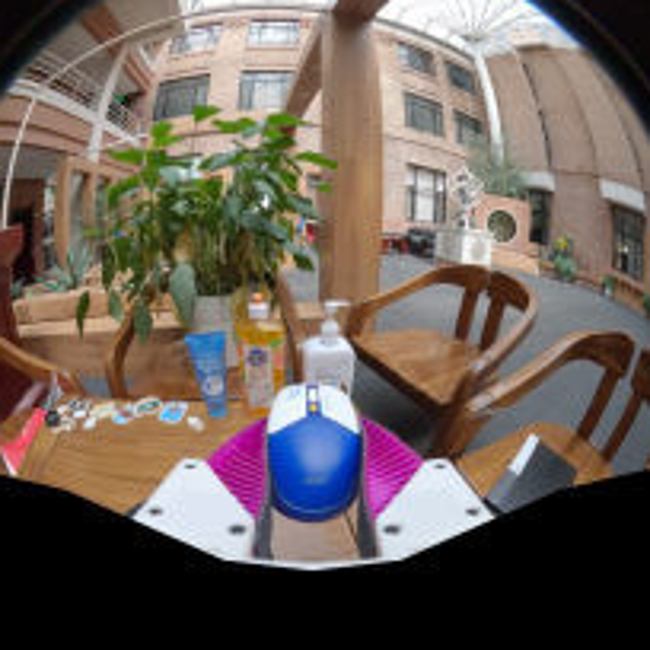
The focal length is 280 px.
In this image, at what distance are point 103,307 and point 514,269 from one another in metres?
7.57

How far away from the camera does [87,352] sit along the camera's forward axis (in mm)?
1254

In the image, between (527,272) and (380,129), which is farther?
(527,272)

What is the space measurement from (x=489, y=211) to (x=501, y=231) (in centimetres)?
59.2

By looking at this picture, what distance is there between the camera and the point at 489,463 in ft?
1.71

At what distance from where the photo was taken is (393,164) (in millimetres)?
6223

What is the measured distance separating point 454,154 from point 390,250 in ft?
12.58

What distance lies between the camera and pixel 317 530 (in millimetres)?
271

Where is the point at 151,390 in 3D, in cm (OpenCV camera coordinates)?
(-57.0, 22.1, 77.3)

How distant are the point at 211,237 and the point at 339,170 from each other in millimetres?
891

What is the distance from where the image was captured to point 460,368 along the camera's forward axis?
0.97 meters

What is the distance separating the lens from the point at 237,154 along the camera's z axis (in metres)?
0.64

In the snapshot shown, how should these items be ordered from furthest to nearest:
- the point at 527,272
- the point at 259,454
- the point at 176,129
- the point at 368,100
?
the point at 527,272
the point at 176,129
the point at 368,100
the point at 259,454

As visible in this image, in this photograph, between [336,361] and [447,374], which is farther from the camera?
[447,374]

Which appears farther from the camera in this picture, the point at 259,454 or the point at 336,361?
the point at 336,361

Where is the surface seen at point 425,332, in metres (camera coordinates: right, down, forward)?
(0.484, 0.040, 1.285)

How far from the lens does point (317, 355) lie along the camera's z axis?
1.494 feet

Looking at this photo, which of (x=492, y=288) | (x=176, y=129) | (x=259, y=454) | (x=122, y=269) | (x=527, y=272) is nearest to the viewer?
(x=259, y=454)

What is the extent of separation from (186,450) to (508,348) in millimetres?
876

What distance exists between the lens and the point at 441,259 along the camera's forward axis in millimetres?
5491

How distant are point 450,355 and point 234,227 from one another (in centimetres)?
93.7

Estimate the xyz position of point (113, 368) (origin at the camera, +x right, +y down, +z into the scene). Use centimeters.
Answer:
(-64.5, 13.8, 66.2)

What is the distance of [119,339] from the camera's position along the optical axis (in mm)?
721
